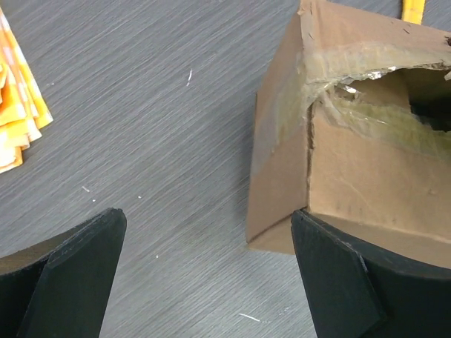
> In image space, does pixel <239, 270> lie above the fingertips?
No
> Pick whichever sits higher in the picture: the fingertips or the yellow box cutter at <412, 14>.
The yellow box cutter at <412, 14>
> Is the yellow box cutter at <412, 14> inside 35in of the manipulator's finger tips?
Yes
